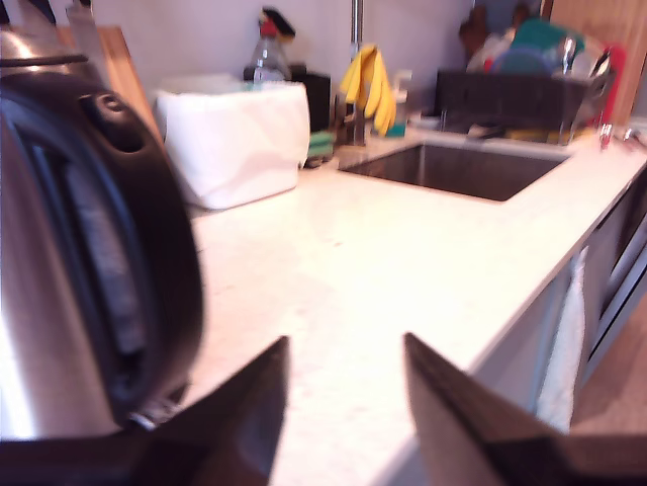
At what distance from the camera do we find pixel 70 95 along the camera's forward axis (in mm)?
192

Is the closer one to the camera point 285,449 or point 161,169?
point 161,169

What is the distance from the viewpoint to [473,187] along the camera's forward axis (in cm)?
126.6

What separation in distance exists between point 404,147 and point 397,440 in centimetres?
104.0

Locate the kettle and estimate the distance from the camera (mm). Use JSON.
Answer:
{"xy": [72, 253], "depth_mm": 204}

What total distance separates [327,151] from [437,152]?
447 millimetres

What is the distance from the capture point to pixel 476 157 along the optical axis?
1236 millimetres

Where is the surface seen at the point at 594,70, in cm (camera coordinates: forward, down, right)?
(105.5, -41.9, 59.7)

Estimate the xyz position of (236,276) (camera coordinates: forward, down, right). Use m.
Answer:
(0.530, 0.028, -0.115)

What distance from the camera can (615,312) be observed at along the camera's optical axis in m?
1.11

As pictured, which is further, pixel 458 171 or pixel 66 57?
pixel 458 171

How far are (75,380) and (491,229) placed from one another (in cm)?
56.0

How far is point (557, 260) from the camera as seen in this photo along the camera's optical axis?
56.0 cm

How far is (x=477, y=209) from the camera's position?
2.394 ft

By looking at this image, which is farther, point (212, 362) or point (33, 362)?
point (212, 362)

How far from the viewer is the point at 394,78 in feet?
3.89

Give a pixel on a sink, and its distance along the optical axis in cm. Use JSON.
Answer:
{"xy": [465, 170], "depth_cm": 126.9}

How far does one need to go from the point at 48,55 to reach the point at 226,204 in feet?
1.59

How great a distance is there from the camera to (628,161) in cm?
100.4
